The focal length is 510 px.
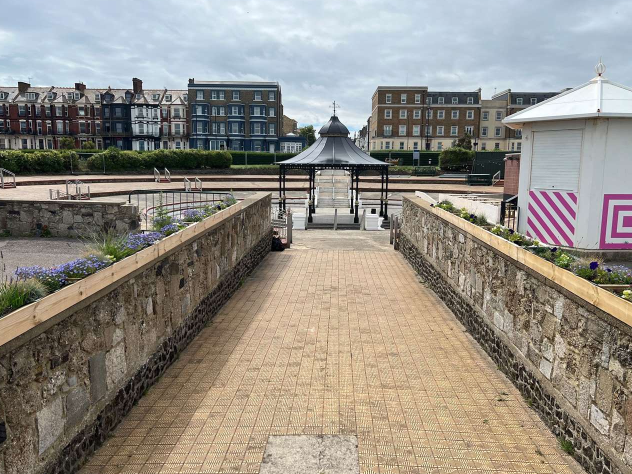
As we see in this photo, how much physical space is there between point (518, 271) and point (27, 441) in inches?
190

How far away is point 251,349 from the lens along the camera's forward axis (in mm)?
6666

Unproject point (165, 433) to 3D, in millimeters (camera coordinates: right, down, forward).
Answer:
(-1363, 1776, 4570)

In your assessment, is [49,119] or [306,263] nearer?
[306,263]

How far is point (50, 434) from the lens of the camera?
3.62 meters

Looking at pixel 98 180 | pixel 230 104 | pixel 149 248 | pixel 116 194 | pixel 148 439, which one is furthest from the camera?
pixel 230 104

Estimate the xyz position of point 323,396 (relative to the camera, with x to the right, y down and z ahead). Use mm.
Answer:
(82, 1671, 5264)

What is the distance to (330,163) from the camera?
25.0m

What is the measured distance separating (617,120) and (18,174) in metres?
37.4

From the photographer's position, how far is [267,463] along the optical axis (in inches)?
159

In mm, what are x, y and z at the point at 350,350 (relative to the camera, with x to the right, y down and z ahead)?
(461, 1499, 6668)

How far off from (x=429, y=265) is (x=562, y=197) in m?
2.85

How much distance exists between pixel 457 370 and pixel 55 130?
259ft

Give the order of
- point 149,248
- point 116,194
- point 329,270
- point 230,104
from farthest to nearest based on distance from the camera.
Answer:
point 230,104 → point 116,194 → point 329,270 → point 149,248

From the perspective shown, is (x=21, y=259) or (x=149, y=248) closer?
(x=149, y=248)

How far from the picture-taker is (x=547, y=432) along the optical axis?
460cm

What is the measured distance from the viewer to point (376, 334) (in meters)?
7.32

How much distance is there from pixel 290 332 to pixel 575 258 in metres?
3.95

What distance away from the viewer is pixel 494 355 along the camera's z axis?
6.32m

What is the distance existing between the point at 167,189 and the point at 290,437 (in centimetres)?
2984

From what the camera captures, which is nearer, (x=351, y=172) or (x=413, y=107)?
(x=351, y=172)

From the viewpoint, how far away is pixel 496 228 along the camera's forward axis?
6864 millimetres

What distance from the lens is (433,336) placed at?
7298mm
